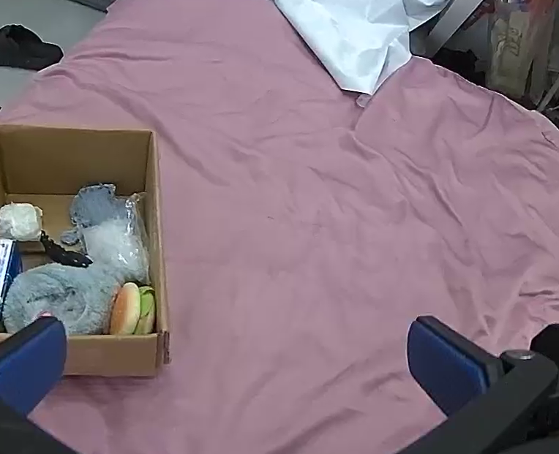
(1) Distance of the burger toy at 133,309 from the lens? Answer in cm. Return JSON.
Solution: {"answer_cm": 39.2}
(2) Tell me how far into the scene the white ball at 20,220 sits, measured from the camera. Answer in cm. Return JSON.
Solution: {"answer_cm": 44.5}
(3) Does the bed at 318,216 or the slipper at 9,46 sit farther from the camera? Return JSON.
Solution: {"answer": "slipper"}
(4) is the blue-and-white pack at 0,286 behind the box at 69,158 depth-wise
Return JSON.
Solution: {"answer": false}
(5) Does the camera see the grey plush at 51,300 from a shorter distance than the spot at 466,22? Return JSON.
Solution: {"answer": true}
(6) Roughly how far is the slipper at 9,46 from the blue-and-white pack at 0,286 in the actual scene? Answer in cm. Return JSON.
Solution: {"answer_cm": 106.9}
